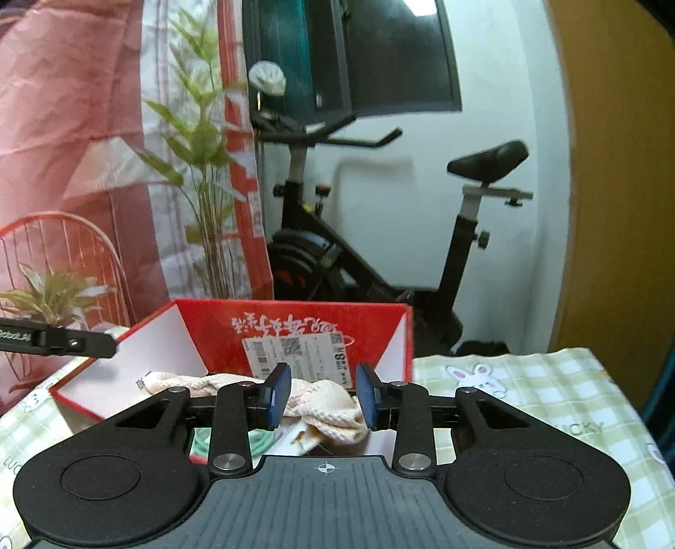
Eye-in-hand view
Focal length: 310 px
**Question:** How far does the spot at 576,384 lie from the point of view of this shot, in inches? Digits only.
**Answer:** 12.6

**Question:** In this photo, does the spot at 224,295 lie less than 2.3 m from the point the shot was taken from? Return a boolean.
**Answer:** true

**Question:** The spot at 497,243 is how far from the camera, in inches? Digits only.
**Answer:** 39.7

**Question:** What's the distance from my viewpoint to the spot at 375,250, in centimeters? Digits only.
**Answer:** 126.0

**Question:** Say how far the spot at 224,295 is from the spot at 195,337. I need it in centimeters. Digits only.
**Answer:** 53.2

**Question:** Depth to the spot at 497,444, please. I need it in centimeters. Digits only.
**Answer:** 5.5

